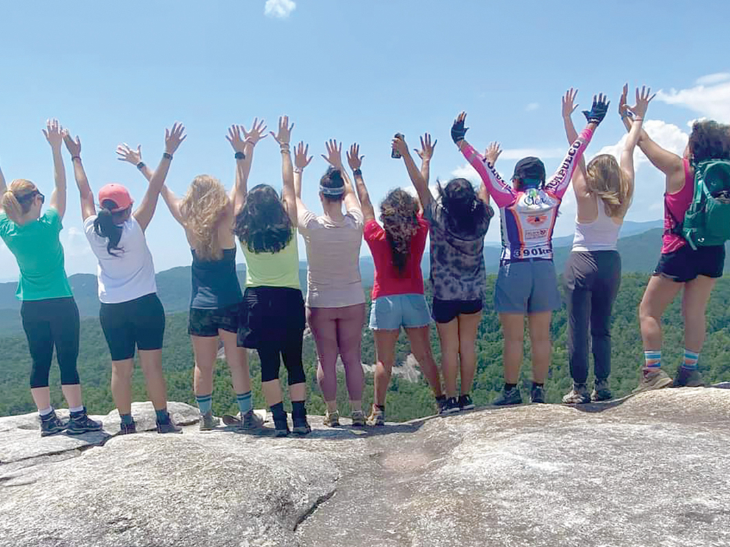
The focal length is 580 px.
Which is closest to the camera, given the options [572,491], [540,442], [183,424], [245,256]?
[572,491]

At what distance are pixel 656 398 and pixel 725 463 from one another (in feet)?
7.92

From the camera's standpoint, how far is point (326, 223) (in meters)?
6.88

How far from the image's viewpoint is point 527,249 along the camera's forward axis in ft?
22.3

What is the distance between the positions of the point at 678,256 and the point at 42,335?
25.9 feet

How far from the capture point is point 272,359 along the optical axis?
663cm

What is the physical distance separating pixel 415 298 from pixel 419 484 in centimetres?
270

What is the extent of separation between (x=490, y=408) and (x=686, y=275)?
2.84 m

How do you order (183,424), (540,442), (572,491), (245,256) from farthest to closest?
(183,424)
(245,256)
(540,442)
(572,491)

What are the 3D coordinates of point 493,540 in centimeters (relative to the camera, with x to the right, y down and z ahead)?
(81, 168, 366)

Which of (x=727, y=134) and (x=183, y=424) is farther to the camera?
(x=183, y=424)

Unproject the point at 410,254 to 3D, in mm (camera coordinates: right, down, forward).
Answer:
(548, -236, 7060)

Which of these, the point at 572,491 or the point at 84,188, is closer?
the point at 572,491

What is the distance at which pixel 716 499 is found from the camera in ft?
12.7

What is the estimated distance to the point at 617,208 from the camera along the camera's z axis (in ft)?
22.6

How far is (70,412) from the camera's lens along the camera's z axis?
25.7 feet

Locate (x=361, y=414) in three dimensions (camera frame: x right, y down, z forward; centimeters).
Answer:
(-4, 177, 735)

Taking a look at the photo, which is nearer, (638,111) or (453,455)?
(453,455)

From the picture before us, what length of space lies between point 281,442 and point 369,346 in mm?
37320

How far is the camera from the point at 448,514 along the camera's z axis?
4055mm

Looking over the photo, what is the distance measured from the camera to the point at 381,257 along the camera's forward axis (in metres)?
7.09

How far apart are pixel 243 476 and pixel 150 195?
12.7 ft

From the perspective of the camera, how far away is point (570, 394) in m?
7.32
